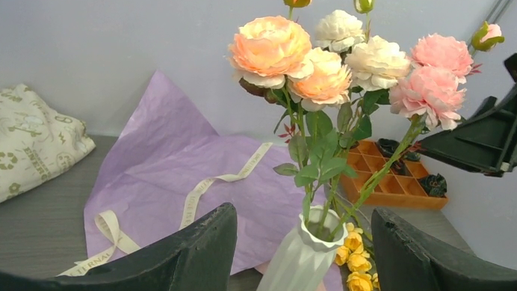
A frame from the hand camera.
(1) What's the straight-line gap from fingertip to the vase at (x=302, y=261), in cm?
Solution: 29.7 centimeters.
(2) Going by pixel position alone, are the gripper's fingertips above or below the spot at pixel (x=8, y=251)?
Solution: Above.
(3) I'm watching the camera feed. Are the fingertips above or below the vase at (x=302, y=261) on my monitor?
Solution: Above.
